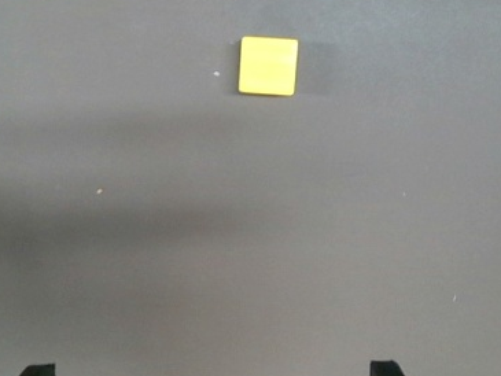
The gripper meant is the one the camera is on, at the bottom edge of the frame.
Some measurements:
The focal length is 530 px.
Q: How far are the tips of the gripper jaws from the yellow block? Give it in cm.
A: 35
